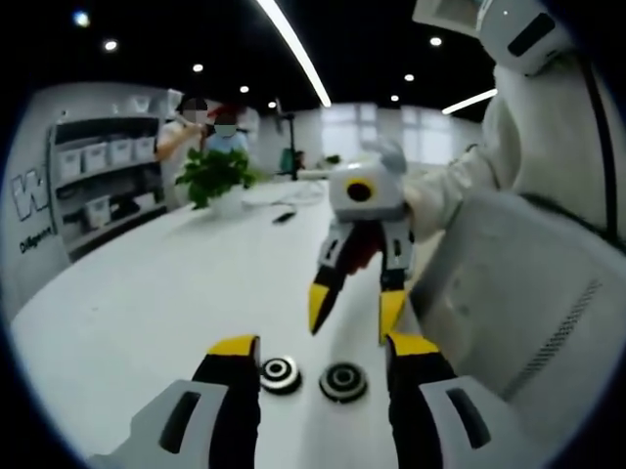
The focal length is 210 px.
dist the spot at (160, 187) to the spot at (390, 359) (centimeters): 308.4
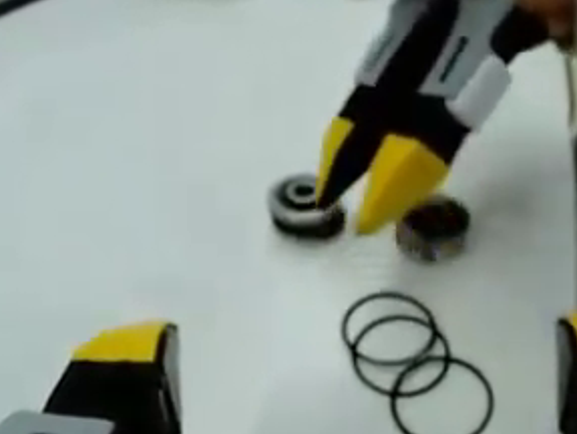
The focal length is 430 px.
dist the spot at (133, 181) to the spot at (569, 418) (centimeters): 28.9
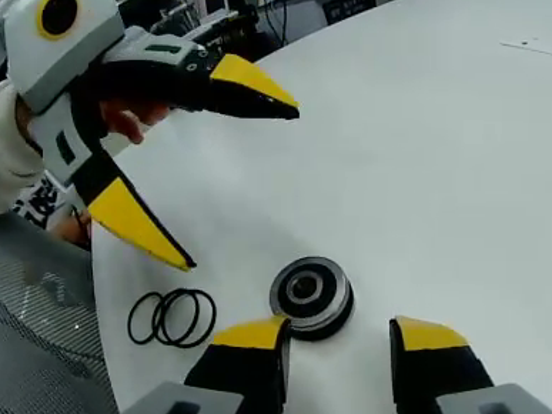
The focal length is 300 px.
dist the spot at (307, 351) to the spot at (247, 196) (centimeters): 14.7
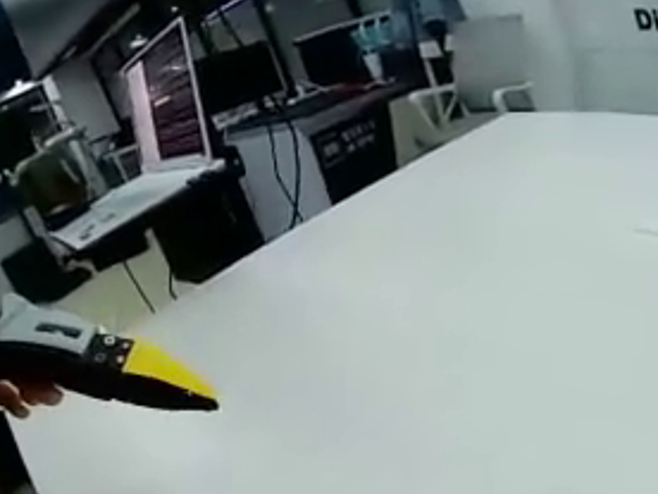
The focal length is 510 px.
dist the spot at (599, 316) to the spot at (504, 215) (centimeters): 23.9
